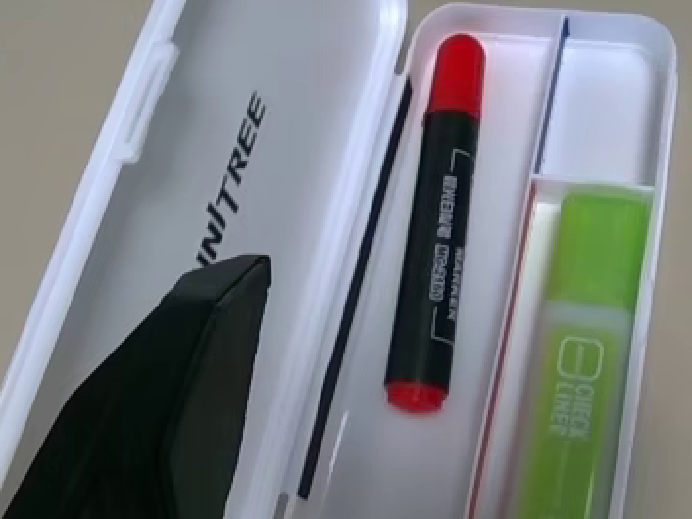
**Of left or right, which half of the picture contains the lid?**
right

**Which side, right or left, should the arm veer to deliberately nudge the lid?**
right

